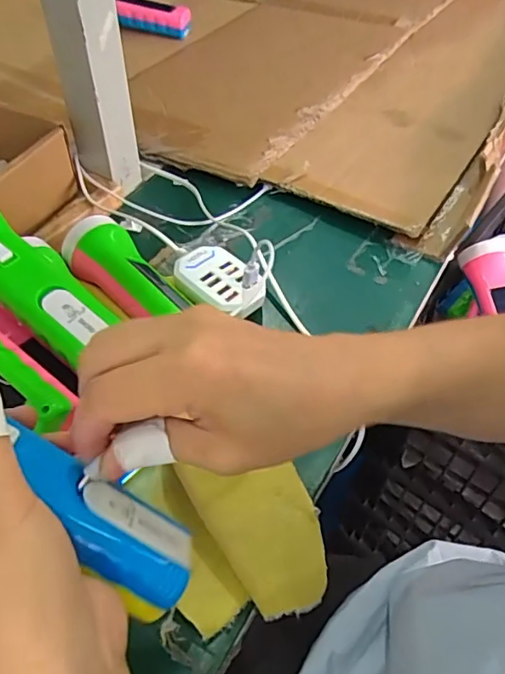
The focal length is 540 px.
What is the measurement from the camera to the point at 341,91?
659 millimetres

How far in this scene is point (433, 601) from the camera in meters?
0.355

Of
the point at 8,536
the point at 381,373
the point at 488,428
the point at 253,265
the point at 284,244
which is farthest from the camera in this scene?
the point at 284,244

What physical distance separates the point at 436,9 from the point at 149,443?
35.70 inches

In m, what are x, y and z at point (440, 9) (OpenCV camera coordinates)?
(0.299, -0.520, 0.860)

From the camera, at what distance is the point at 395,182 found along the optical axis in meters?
0.550

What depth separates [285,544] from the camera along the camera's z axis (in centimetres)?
30.5

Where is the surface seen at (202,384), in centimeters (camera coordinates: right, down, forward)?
(-1.8, 1.7, 19.7)

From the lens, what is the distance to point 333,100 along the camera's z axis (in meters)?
0.649

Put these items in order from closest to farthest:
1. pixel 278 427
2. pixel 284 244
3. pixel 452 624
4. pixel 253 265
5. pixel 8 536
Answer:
pixel 8 536, pixel 278 427, pixel 452 624, pixel 253 265, pixel 284 244

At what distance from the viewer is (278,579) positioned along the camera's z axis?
0.294 m

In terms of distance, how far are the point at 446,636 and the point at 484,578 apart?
4.7 cm

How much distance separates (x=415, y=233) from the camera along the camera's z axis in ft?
1.614

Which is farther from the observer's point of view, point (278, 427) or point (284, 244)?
point (284, 244)

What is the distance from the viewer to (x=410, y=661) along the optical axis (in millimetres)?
334

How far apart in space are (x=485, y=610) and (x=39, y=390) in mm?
296

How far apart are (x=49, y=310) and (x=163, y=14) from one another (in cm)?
60.4

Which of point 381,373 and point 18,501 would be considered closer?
point 18,501

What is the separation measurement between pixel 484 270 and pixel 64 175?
42.1cm

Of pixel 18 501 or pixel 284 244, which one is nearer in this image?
pixel 18 501

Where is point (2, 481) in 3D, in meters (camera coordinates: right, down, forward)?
(-0.085, 0.049, 0.184)

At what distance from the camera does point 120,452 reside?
223 mm

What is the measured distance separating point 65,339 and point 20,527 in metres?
0.166
